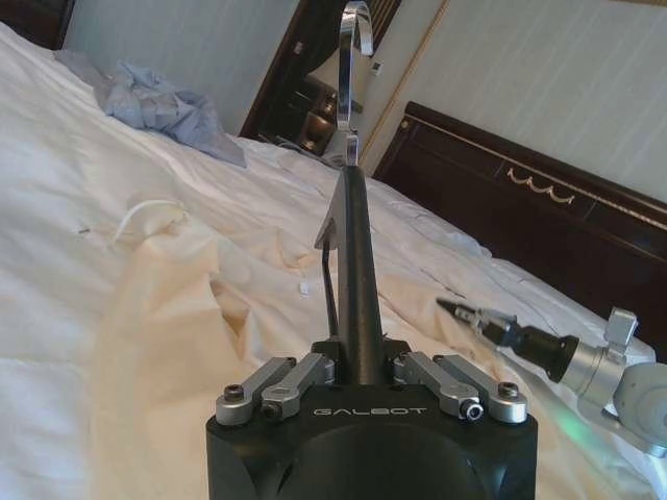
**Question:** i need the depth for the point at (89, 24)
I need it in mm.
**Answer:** It's roughly 2792 mm from the lens.

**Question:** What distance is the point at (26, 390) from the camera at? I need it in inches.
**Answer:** Roughly 9 in.

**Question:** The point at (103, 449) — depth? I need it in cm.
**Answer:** About 21 cm.

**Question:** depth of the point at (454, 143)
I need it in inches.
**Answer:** The camera is 91 in from the point at (454, 143).

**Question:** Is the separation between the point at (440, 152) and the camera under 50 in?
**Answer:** no

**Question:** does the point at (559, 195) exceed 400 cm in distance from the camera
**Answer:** no

